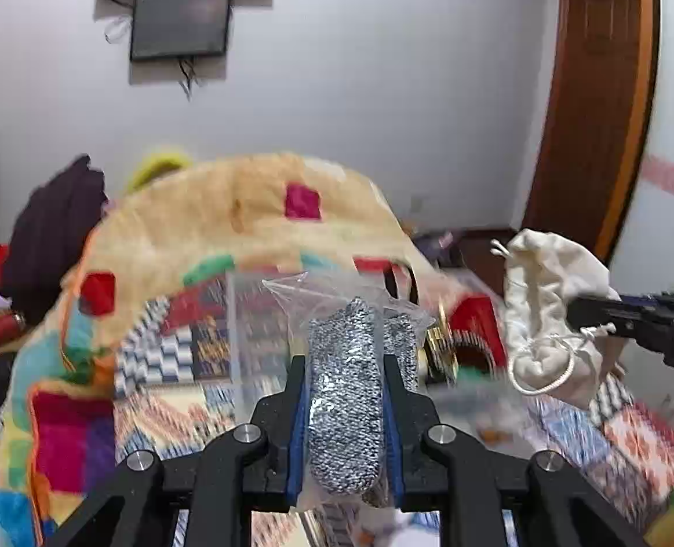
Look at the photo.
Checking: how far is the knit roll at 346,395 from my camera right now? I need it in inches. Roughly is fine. 4 inches
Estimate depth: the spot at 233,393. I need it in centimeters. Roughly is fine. 28 centimeters
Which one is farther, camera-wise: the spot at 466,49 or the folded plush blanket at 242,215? the spot at 466,49
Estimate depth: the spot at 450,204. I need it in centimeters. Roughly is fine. 201 centimeters
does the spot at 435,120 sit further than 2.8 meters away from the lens no
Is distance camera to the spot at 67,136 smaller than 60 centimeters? no
